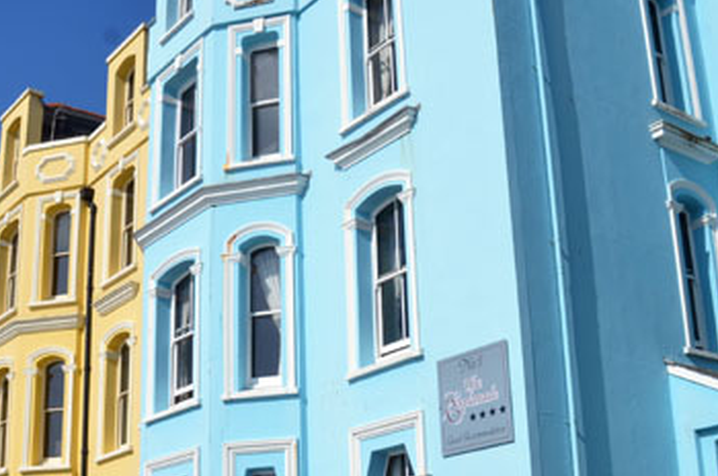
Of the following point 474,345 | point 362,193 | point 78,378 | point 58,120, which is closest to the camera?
point 474,345

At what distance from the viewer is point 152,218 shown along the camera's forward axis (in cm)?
1962

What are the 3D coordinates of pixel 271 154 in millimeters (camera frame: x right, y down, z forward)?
(-1498, -1415, 18182)

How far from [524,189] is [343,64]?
468cm

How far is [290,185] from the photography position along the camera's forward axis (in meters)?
17.5

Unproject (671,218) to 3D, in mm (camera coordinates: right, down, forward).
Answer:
(4687, -281, 16065)

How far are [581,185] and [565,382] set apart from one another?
9.99 ft

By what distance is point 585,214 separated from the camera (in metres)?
14.8

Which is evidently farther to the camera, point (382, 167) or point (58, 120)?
point (58, 120)

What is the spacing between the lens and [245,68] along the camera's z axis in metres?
18.9

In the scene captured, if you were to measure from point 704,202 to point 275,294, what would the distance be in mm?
6966

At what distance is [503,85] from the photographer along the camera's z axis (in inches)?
565

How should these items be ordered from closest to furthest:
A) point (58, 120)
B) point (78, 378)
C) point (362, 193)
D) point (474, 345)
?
point (474, 345)
point (362, 193)
point (78, 378)
point (58, 120)

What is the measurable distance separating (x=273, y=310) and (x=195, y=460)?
8.97 ft

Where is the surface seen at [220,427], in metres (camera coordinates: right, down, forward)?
(-2.18, 2.98, 16.35)

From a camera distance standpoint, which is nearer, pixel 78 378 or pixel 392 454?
pixel 392 454

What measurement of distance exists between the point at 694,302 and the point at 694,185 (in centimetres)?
184

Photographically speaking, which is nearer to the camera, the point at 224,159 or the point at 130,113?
the point at 224,159

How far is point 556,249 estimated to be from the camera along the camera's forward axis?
13.9m

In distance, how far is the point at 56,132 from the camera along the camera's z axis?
88.4 feet

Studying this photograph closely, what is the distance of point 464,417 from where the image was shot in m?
13.4

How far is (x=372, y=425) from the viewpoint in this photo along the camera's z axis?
582 inches

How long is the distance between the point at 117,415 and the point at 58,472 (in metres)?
1.99
